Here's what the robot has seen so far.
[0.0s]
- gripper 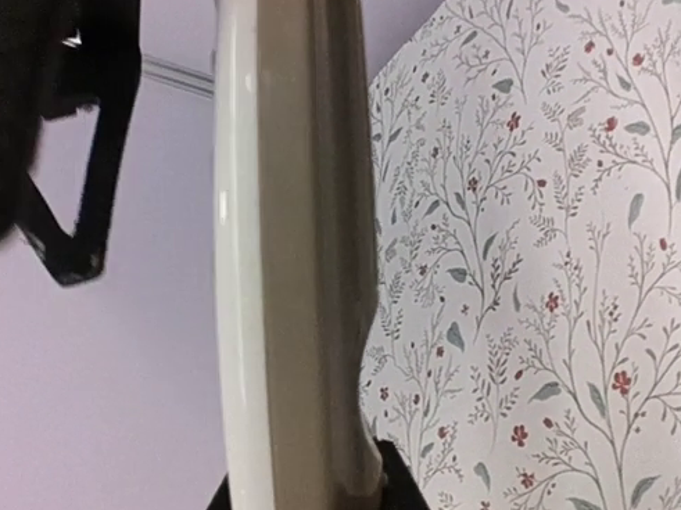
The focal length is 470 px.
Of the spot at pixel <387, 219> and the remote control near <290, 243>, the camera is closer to the remote control near <290, 243>.
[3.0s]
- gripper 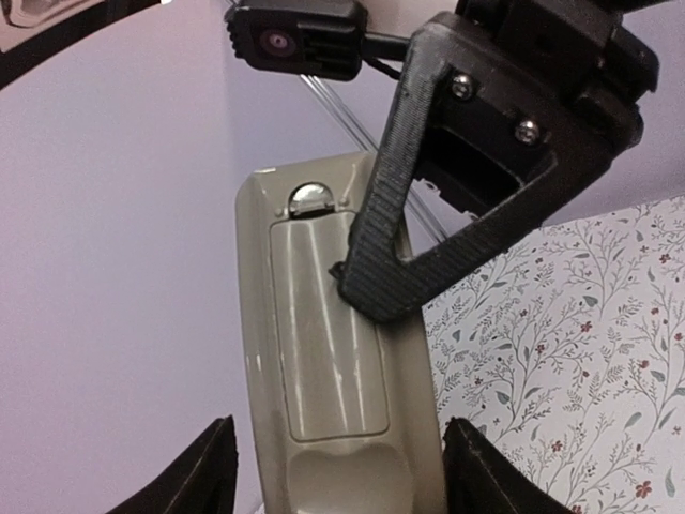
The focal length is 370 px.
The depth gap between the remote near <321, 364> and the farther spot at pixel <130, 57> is 529 mm.
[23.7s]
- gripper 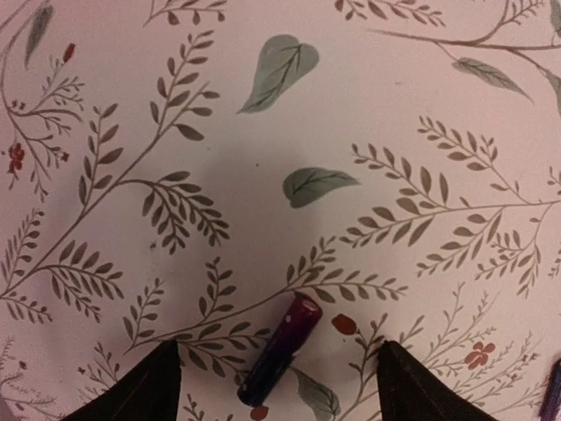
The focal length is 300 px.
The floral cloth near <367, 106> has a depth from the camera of 90 mm.
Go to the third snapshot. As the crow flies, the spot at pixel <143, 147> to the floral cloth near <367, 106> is 76 mm.
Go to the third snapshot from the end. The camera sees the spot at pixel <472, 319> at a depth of 416 mm.
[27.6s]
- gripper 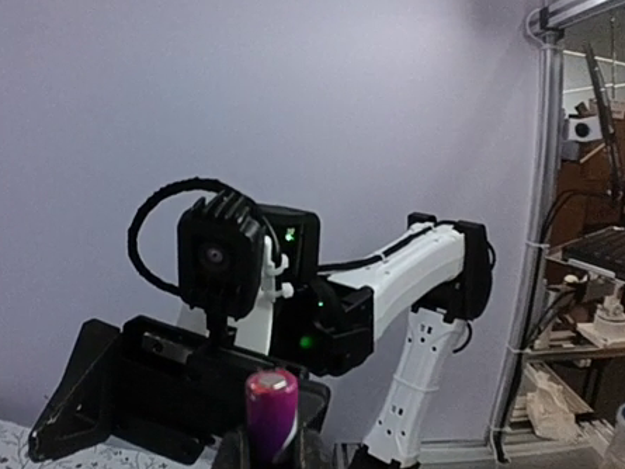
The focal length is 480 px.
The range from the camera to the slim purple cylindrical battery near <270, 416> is 87 mm.
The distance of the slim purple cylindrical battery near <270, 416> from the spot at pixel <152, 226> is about 673 mm.
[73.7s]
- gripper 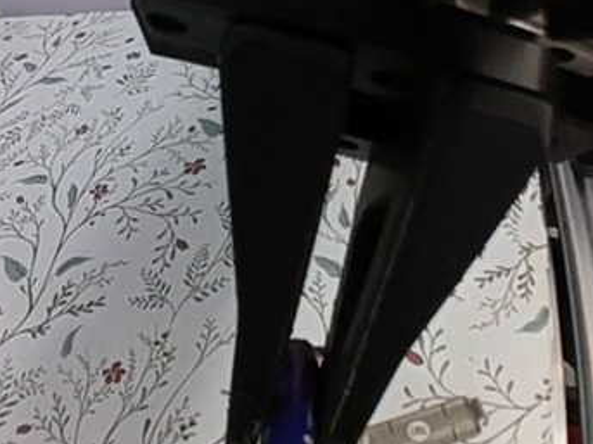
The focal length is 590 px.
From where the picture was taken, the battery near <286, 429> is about 96 mm away.
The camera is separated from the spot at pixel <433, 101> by 87 mm.
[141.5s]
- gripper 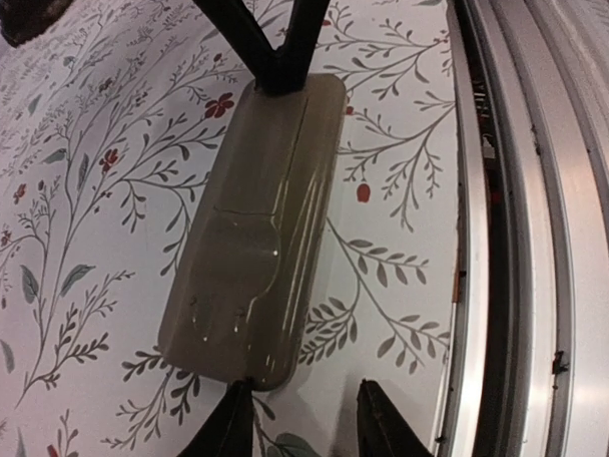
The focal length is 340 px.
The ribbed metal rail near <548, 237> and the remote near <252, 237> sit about 111 mm from each other.
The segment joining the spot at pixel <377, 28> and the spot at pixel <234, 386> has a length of 196 mm.
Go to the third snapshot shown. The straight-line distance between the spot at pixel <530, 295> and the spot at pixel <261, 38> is 146 mm.
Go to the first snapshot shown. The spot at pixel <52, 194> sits 631 mm from the camera.
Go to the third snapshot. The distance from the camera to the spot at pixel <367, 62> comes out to 89 mm.
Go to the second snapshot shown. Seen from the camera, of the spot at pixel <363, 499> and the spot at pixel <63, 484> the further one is the spot at pixel <63, 484>.
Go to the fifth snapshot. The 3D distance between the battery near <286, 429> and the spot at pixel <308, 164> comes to 45 mm.
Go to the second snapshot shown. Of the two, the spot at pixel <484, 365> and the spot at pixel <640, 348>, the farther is the spot at pixel <484, 365>.
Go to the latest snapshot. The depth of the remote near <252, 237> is 109 mm.
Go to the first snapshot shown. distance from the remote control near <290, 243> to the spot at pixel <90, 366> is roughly 652 mm
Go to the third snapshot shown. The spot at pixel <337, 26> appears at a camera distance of 88 mm.
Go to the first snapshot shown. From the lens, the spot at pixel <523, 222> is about 383 mm away.
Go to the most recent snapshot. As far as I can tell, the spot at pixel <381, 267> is 119 mm from the camera.
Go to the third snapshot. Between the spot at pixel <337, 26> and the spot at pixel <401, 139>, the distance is 44 mm.
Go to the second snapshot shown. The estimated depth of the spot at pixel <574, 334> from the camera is 433 mm.
